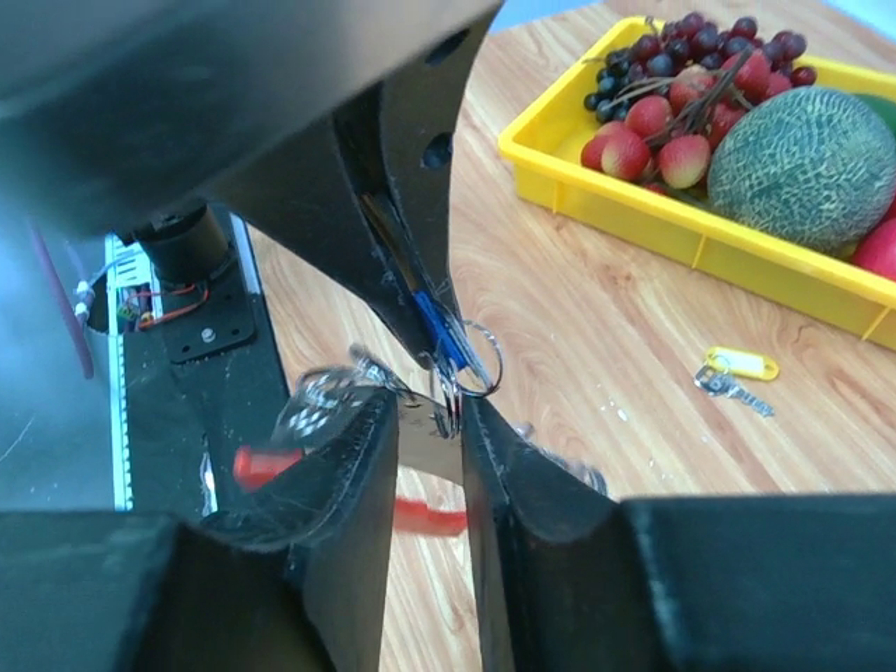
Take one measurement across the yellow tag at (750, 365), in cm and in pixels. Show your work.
Real span ≈ 5.0 cm
Endpoints: (705, 356), (779, 372)
Span in the image = √((779 - 705)² + (372 - 356)²) = 76 px
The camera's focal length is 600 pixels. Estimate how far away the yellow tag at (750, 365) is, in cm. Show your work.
Distance from the camera = focal length × real span / span in the image = 600 × 5.0 / 76 = 39.5 cm
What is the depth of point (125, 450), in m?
0.431
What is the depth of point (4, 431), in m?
0.451
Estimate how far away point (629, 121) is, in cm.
49.7
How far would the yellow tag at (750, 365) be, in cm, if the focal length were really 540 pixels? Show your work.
Distance from the camera = focal length × real span / span in the image = 540 × 5.0 / 76 = 35.5 cm
